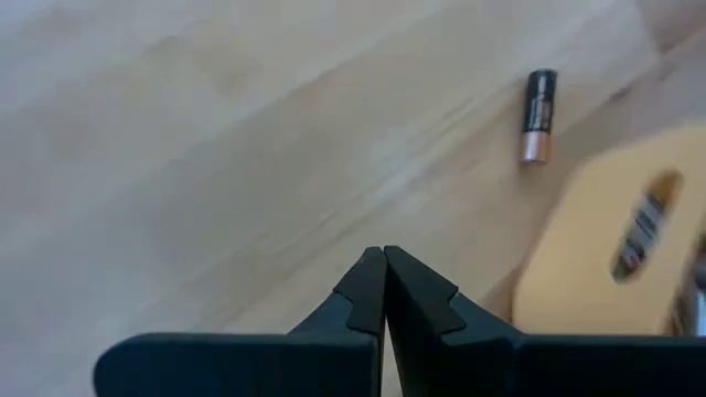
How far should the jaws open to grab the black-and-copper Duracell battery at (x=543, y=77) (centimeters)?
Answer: 1.3 cm
